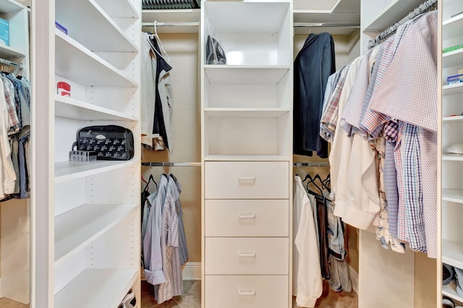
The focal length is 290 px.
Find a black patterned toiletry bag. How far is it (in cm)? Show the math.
Position in the image: (106, 142)
Edges: (76, 137), (133, 146)
Span in the image = √((133 - 76)² + (146 - 137)²) = 58 px
Physical span ≈ 28.3 cm
Depth = focal length × physical span / span in the image = 290 × 28.3 / 58 = 141.5 cm
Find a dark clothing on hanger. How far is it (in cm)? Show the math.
Position in the image: (311, 93)
Edges: (305, 154), (318, 34)
Span in the image = √((318 - 305)² + (154 - 34)²) = 121 px
Physical span ≈ 69.7 cm
Depth = focal length × physical span / span in the image = 290 × 69.7 / 121 = 167.0 cm
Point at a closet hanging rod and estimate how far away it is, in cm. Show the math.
Position in the image: (324, 24)
Edges: (293, 24), (359, 25)
Span in the image = √((359 - 293)² + (25 - 24)²) = 66 px
Physical span ≈ 41.5 cm
Depth = focal length × physical span / span in the image = 290 × 41.5 / 66 = 182.3 cm
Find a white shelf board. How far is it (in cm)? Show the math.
Position in the image: (246, 157)
Edges: (204, 157), (289, 157)
Span in the image = 289 - 204 = 85 px
Physical span ≈ 49.1 cm
Depth = focal length × physical span / span in the image = 290 × 49.1 / 85 = 167.5 cm
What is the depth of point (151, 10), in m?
1.75
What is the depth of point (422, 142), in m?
1.07
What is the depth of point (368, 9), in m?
1.44
